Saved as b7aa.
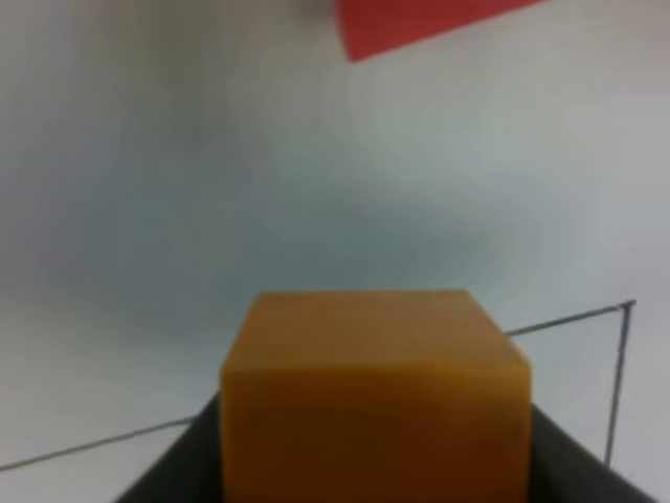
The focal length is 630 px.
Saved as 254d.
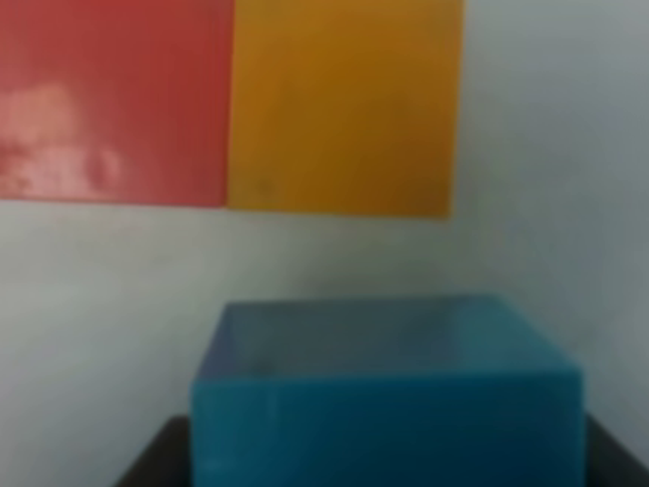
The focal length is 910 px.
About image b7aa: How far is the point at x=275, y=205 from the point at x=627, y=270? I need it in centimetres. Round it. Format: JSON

{"estimate_cm": 12}

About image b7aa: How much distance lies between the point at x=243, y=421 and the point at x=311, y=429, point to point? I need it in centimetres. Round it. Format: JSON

{"estimate_cm": 1}

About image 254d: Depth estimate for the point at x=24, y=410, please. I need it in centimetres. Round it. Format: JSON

{"estimate_cm": 19}

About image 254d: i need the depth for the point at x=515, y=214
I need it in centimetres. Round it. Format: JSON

{"estimate_cm": 20}

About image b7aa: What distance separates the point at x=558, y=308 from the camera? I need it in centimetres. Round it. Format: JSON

{"estimate_cm": 21}

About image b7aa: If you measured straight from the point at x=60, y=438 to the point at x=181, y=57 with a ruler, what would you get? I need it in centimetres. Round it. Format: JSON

{"estimate_cm": 8}

